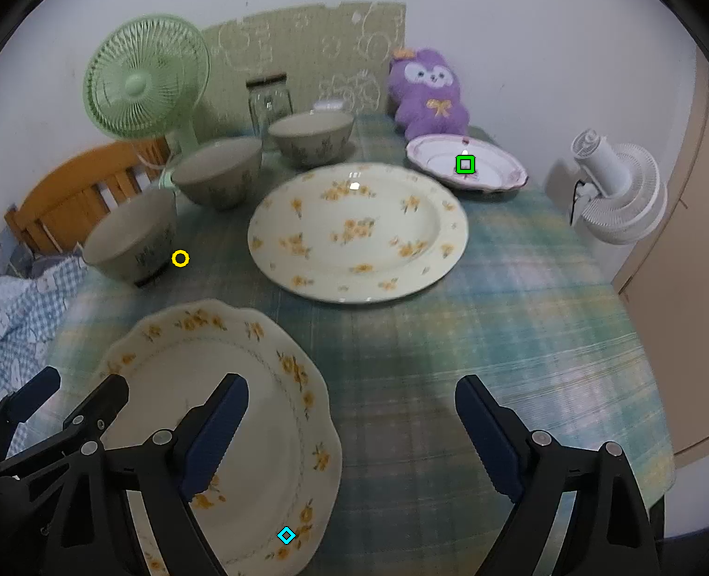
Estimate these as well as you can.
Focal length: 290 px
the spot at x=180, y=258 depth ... 11.3 in
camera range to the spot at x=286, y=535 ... 4.2 in
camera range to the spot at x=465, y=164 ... 15.2 in
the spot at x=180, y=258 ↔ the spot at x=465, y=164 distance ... 16.3 in
